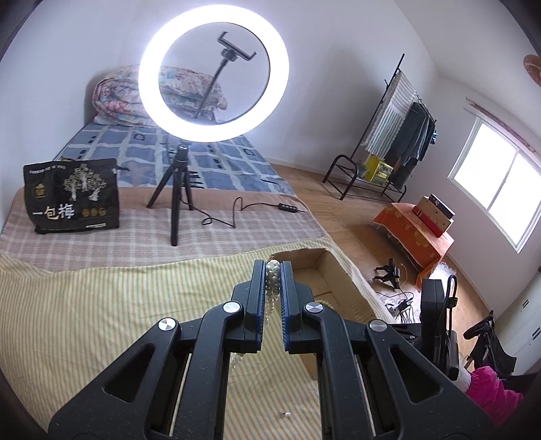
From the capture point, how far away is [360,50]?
57.33 inches

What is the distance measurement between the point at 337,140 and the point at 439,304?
89.23 inches

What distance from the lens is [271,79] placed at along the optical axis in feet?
1.02

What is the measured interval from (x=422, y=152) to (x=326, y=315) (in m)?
2.73

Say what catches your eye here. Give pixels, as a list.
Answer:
- window [504, 196]

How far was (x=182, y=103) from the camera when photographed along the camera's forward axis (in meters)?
0.89

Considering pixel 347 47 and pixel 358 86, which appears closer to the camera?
pixel 347 47

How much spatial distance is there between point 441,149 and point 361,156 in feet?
5.40

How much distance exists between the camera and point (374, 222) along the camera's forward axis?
169.9 cm

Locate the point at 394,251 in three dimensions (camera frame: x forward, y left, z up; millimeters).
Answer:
(1548, -1054, -321)

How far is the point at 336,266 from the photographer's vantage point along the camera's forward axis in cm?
45.8

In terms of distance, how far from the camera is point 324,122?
1.91 metres

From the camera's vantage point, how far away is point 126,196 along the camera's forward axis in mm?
442

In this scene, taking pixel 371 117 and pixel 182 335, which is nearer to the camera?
pixel 182 335

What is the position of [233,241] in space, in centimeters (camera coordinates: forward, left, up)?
(48.3, 9.0, -6.4)

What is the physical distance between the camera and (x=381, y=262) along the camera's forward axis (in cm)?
132.2

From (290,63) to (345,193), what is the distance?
4.199 feet

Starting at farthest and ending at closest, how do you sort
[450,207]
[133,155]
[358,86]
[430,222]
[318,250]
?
[450,207] → [358,86] → [430,222] → [133,155] → [318,250]
